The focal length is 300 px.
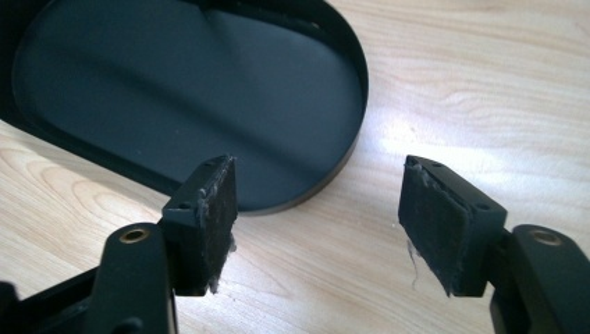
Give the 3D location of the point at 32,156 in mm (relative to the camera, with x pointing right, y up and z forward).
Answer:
(-201, 8, 230)

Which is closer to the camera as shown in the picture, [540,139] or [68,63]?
[540,139]

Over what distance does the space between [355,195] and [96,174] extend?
185 millimetres

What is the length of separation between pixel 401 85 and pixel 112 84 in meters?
0.22

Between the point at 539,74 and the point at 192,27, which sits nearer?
the point at 539,74

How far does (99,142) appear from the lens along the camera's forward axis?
223mm

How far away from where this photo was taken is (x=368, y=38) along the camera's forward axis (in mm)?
216

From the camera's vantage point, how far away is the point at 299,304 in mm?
178

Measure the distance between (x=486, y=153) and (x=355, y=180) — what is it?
81mm

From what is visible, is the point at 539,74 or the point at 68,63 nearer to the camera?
the point at 539,74

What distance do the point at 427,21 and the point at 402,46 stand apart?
2.7 centimetres

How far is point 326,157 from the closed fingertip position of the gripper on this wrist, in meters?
0.09

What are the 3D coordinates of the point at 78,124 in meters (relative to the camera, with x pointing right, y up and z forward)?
(-0.165, 0.032, 0.229)

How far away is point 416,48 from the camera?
209 mm

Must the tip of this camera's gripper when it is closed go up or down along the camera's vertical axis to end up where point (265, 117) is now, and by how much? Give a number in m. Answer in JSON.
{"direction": "up", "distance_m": 0.040}

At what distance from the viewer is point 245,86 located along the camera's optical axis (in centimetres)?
21.6

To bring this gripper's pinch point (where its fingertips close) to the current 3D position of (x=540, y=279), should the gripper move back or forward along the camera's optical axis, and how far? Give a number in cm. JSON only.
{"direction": "back", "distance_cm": 5.8}

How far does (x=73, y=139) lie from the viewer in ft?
0.75

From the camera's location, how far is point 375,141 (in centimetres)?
19.6

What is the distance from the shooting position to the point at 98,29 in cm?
25.0

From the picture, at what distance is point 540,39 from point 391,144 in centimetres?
12.2

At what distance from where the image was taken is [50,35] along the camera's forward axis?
0.26 meters

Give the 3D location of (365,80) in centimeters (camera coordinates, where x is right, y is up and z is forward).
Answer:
(4.5, 5.5, 19.2)

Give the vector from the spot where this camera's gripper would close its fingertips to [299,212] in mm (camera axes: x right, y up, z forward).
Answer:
(-5, -22, 79)

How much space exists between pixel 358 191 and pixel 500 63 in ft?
0.42

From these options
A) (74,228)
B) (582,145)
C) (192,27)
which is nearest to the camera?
(582,145)

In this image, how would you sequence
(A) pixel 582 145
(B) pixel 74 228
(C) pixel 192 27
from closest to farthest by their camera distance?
(A) pixel 582 145 < (B) pixel 74 228 < (C) pixel 192 27
